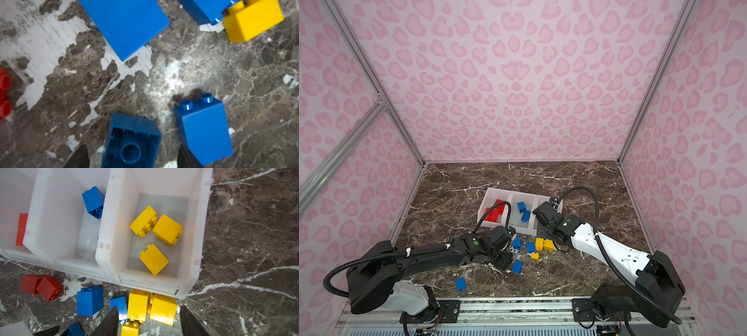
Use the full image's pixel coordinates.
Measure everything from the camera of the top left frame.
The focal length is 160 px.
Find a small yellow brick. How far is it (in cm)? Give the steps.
Location: (252, 17)
Edges: (245, 5), (261, 33)
Size in pixels = √((261 − 245)² + (33 − 5)²) = 32 px
True size ≈ 2.1 cm
Distance from the camera = focal length × true size / size in pixels = 160 × 2.1 / 32 = 10.5 cm
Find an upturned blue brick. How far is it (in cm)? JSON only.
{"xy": [129, 158], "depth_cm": 10.2}
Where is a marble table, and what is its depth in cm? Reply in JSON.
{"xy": [279, 94], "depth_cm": 13.3}
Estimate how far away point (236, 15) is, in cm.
10.6
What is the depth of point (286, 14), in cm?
12.7
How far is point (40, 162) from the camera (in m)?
0.12
